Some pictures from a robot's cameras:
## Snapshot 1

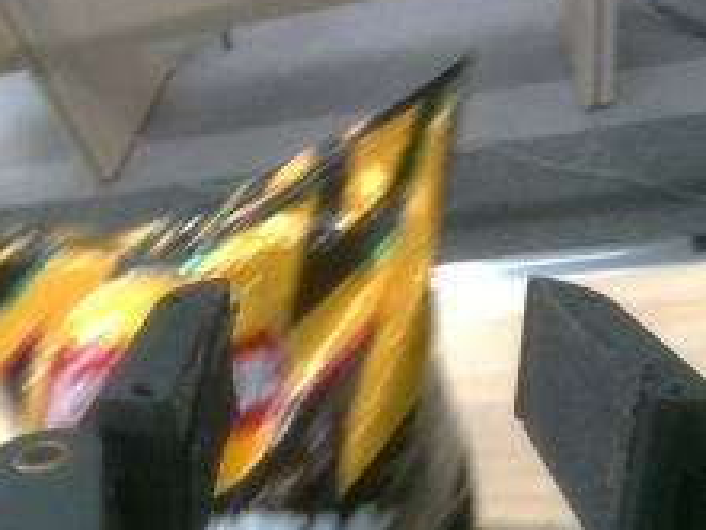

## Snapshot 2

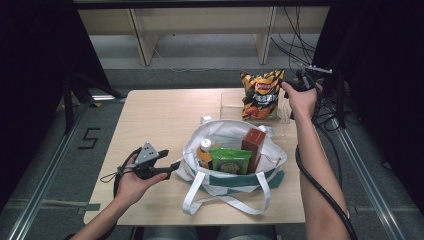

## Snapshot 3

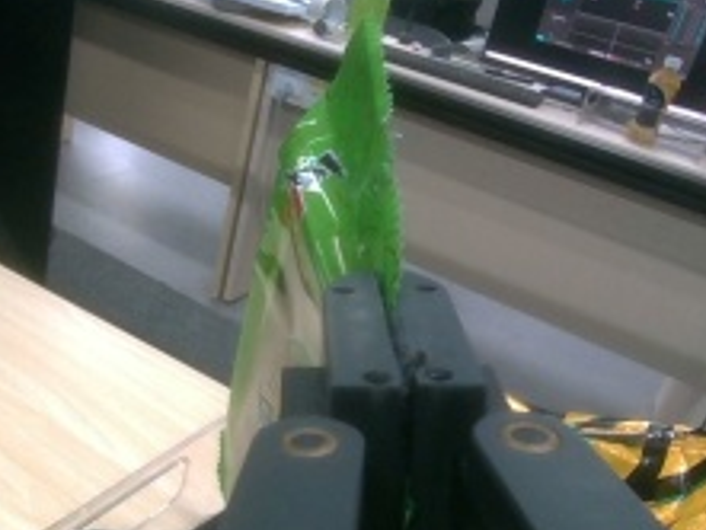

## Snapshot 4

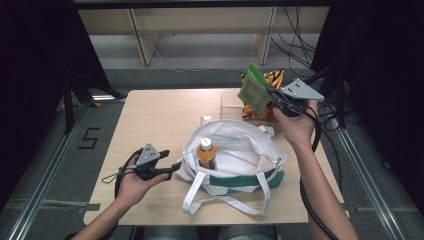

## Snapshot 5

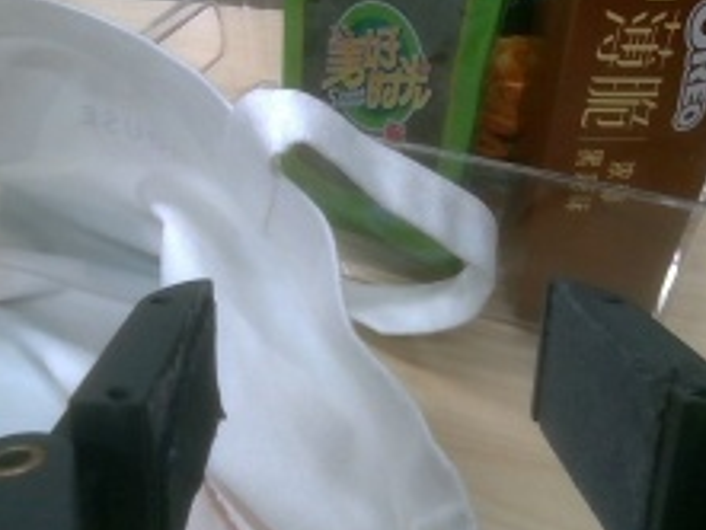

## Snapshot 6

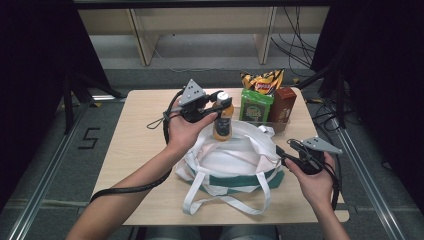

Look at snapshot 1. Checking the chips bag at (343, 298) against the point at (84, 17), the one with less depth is the chips bag at (343, 298).
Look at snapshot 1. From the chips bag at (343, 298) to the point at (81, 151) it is 1.64 m.
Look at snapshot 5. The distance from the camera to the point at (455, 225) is 0.20 m.
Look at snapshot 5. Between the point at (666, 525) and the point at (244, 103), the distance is 0.14 m.
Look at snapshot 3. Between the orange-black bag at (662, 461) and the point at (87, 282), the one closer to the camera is the orange-black bag at (662, 461).
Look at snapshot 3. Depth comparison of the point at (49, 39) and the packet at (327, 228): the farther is the point at (49, 39).
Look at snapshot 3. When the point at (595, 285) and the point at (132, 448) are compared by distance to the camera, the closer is the point at (132, 448).
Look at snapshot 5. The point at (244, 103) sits 0.18 m from the camera.
